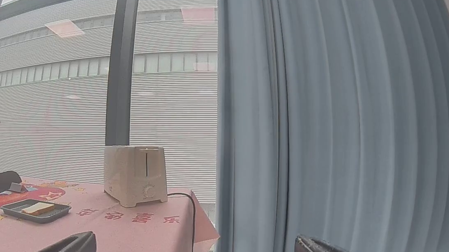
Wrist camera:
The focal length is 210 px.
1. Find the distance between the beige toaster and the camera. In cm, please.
55.2 cm.
